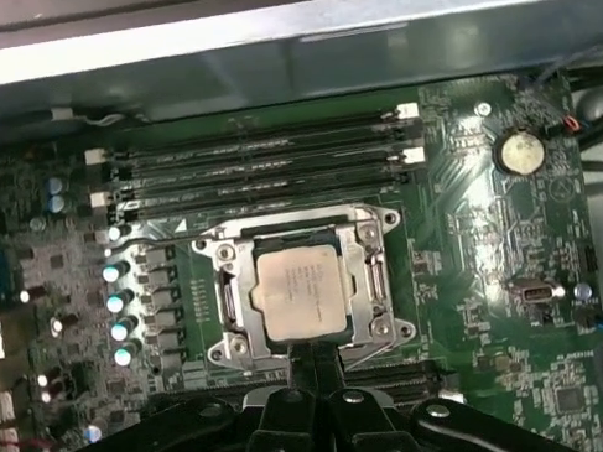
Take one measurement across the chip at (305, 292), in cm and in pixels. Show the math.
Real size ≈ 4.4 cm
Opposite edges: (253, 300), (344, 287)
Apparent size = √((344 - 253)² + (300 - 287)²) = 92 px
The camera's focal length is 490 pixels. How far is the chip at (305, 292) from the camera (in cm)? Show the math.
Depth = focal length · real size / apparent size = 490 · 4.4 / 92 = 23.4 cm
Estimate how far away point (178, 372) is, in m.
0.245
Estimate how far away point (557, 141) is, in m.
0.238
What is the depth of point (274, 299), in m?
0.235
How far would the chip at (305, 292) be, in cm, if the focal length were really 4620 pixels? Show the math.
Depth = focal length · real size / apparent size = 4620 · 4.4 / 92 = 221.0 cm
